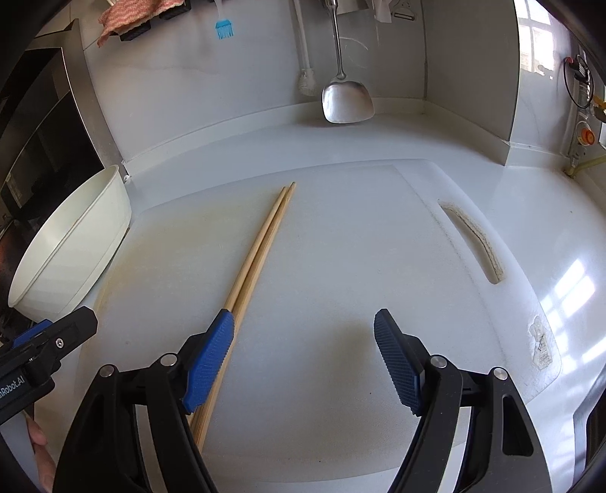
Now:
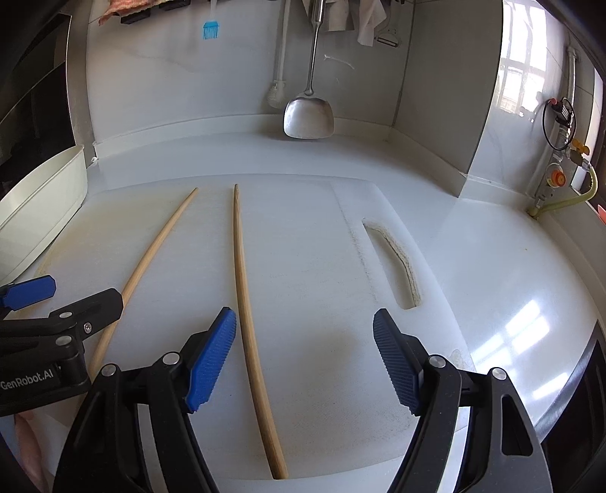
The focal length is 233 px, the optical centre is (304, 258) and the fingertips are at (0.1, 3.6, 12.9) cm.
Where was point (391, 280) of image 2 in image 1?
[476, 257]
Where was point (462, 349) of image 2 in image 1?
[541, 315]
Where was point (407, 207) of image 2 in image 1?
[464, 182]
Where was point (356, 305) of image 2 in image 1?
[453, 287]
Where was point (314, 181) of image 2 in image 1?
[379, 166]
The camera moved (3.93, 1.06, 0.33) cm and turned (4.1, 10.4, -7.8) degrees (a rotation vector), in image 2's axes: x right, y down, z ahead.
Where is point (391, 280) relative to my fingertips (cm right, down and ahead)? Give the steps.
In image 1: (476, 257)
Lens distortion: too large to triangulate
Depth by eye: about 15.9 cm
Right of the camera: about 6.2 cm
Down from the camera: about 1.5 cm
Offset = (right, down, depth) - fingertips = (6.2, 1.5, 15.9) - (0.1, 3.6, 12.9) = (6.1, -2.1, 3.0) cm
Between the fingers? no
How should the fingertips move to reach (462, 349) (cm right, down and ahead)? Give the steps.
In image 1: (541, 315)
Lens distortion: too large to triangulate
Depth by eye: about 12.1 cm
Right of the camera: about 10.5 cm
Down from the camera: about 6.0 cm
Offset = (right, down, depth) - fingertips = (10.5, 6.0, 12.1) - (0.1, 3.6, 12.9) = (10.4, 2.4, -0.8) cm
Between the fingers? no
